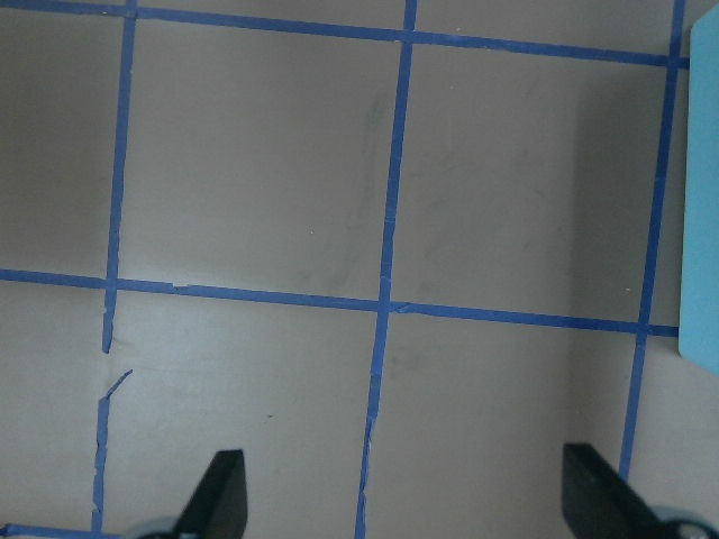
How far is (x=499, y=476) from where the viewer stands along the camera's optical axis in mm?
487

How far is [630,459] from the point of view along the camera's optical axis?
486 mm

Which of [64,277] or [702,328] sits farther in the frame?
[64,277]

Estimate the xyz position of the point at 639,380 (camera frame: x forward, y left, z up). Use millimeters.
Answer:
(480, -256, -102)

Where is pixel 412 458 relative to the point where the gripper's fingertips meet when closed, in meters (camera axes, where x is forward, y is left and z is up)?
(0.325, -0.036, -0.118)

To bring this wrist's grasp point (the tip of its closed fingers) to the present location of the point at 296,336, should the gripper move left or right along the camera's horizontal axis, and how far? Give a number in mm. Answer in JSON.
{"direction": "left", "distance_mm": 72}

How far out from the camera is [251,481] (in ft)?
1.595

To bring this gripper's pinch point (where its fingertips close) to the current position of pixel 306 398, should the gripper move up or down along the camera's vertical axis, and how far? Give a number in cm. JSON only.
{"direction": "down", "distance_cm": 6.1}

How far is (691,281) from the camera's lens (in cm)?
45.7

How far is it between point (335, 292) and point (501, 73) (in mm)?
243

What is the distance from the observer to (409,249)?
1.543ft

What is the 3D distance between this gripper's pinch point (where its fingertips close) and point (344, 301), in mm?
316

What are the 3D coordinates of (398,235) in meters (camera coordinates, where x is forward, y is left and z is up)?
(0.469, -0.033, 0.031)

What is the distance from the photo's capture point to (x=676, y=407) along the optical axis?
48.3 centimetres

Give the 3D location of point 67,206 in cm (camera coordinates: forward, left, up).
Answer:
(46.6, 26.3, 5.7)

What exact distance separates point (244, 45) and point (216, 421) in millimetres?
339

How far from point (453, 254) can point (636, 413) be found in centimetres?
22.7

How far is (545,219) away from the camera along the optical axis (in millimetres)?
469

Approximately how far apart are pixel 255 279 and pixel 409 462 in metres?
0.221

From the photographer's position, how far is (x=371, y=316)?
0.475 meters

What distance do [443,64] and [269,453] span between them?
385mm

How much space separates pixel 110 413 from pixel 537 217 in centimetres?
42.9

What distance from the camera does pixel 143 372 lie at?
0.478 metres
